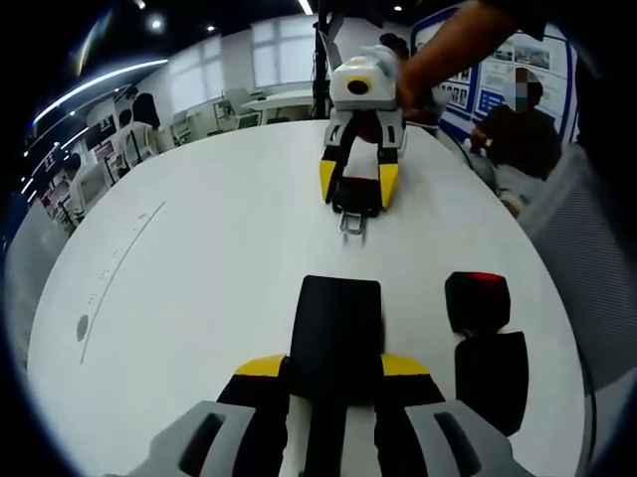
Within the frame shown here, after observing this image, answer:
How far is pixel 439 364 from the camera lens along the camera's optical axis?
4.49 inches

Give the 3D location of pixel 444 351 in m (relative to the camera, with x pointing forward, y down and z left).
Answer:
(0.120, 0.069, -0.082)

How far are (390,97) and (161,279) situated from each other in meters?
0.317

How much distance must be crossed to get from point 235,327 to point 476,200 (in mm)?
334

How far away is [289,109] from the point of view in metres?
1.994

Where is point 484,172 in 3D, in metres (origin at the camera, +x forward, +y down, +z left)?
(0.779, -0.404, -0.780)

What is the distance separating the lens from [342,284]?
113 millimetres

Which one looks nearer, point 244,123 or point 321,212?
point 321,212

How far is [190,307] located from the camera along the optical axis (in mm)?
148

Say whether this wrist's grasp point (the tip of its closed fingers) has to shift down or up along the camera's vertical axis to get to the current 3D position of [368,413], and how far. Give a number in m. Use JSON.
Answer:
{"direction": "down", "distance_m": 0.038}

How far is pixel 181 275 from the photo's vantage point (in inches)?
6.72

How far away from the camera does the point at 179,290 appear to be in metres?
0.159

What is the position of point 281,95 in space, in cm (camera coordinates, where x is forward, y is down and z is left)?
(161.2, -155.4, 46.1)

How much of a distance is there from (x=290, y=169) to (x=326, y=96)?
0.663m

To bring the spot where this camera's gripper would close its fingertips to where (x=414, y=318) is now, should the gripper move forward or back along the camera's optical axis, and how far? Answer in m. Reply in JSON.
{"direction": "forward", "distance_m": 0.024}

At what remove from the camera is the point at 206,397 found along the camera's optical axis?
10.0 centimetres

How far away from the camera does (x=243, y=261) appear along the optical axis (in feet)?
0.592

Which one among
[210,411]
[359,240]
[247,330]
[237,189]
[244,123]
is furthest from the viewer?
[244,123]

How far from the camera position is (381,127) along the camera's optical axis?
211 millimetres

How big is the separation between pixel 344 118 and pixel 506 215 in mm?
267

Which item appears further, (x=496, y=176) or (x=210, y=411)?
(x=496, y=176)

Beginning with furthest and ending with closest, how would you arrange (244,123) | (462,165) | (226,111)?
(226,111)
(244,123)
(462,165)

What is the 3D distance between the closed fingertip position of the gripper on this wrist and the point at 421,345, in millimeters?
62

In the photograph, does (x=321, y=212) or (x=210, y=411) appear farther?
(x=321, y=212)

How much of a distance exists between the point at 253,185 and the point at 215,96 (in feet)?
14.100

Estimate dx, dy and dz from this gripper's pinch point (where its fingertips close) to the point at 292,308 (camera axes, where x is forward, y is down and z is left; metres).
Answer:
(0.034, -0.018, 0.030)

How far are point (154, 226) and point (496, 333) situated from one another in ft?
1.317
